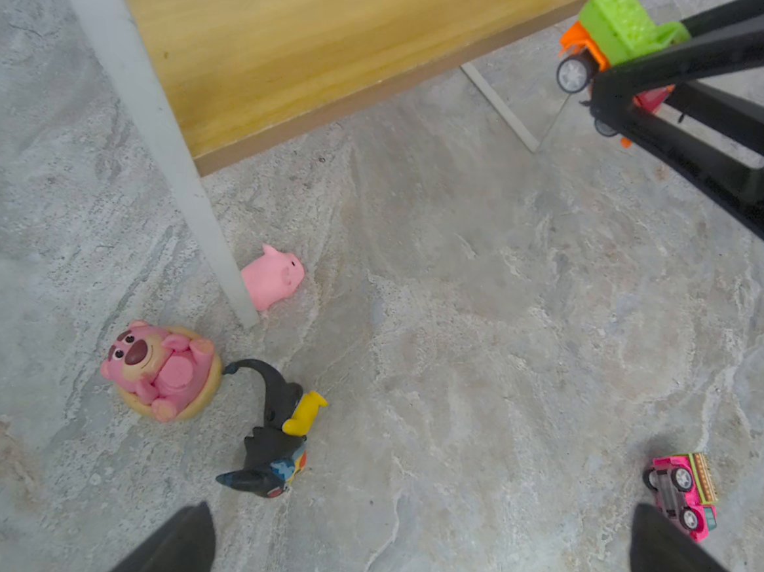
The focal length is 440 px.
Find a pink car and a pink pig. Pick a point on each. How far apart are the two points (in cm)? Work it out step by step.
Pink car: at (679, 477), depth ~ 27.9 cm
Pink pig: at (272, 275), depth ~ 29.5 cm
Difference in the image plane ~ 28.9 cm
Depth difference = 29.5 - 27.9 = 1.6 cm
Total distance = sqrt(difference in the image plane**2 + depth difference**2) = sqrt(28.9**2 + 1.6**2) = 28.9 cm
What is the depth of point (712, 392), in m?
0.339
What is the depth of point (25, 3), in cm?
38.5
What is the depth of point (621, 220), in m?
0.390
